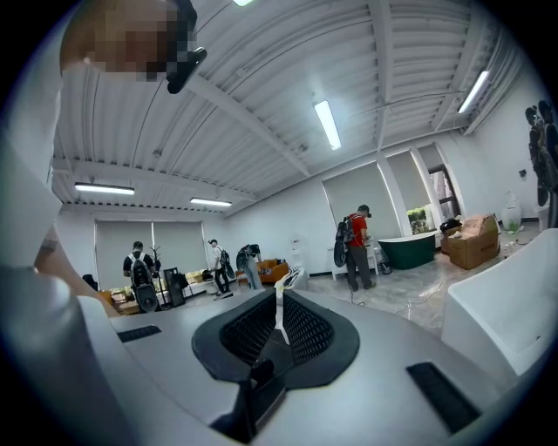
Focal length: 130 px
Figure out whether point column 336, row 192 or point column 257, row 210 is nearer the camera. Answer: Point column 336, row 192
Can you tell how far point column 303, row 190 is from the camera (m)? Answer: Approx. 3.54 metres
Assess if point column 277, row 260 is at a larger distance from the camera than point column 205, row 214. Answer: Nope
What is the direct line distance between point column 372, row 208 and point column 257, row 210 (m)? Answer: Approx. 3.30 metres
